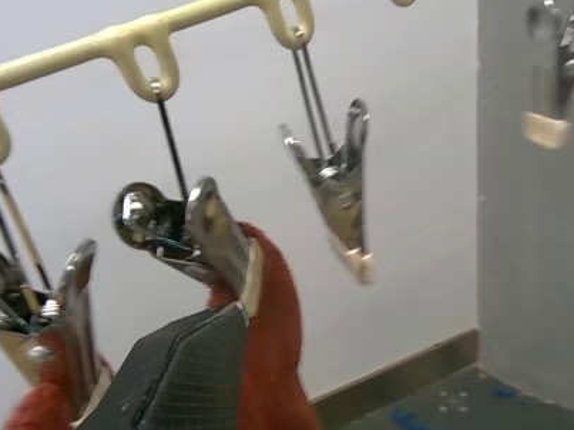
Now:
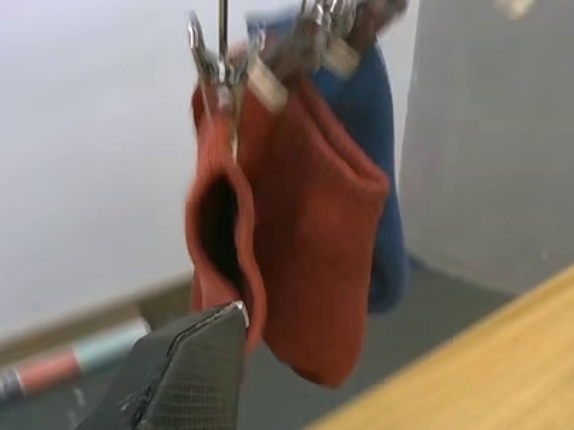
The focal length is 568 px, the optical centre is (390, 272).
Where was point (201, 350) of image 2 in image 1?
on the gripper
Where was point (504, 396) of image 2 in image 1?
out of view
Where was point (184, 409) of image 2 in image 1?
on the gripper
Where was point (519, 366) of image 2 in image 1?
out of view
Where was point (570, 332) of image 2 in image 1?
out of view
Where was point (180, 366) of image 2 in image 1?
on the gripper
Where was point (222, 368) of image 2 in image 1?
on the gripper
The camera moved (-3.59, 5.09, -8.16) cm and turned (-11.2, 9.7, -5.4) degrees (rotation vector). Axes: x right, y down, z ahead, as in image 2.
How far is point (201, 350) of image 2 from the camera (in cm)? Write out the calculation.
In image 1: it moves with the camera, so can't triangulate
Depth by eye: about 8.5 cm
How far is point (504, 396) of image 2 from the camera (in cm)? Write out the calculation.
In image 1: out of view, so can't triangulate
Depth by eye: about 35.2 cm
